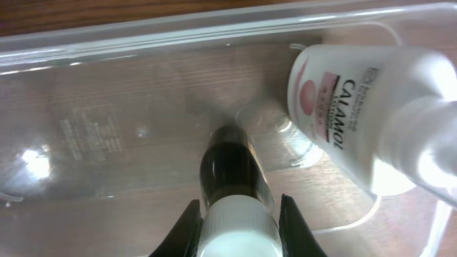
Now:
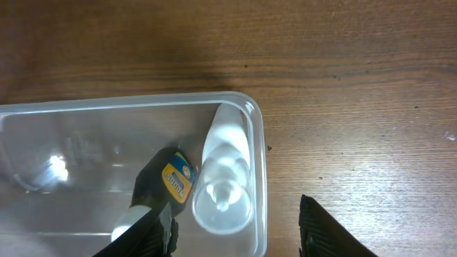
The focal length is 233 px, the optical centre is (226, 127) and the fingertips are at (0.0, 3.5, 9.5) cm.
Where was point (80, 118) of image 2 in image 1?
[82, 87]
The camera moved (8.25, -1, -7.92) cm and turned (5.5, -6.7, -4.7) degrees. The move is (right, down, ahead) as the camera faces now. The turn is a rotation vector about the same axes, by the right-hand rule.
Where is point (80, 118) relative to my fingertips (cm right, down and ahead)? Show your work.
In image 1: (82, 87)
Lens distortion: small
Without the rotation = (82, 87) rotated by (-5.5, 6.7, 4.7) degrees = (121, 102)
Disparity in x = 121 - 80 = 41 px
Pixels from centre = 121 - 226 = -105 px
Depth = (focal length × move right - pixels from centre × move ahead) / disparity = (233 × 8.25 - (-105) × (-7.92)) / 41 = (1922.25 - 831.6) / 41 = 1090.65 / 41 = 26.6 cm
Right of the camera ≈ -16.9 cm
Down from the camera ≈ -1.0 cm
Offset = (right, down, depth) - fingertips = (-16.9, -1.0, 26.6) - (0.0, 3.5, 9.5) = (-16.9, -4.5, 17.1) cm
Is that point where the fingertips would close? no
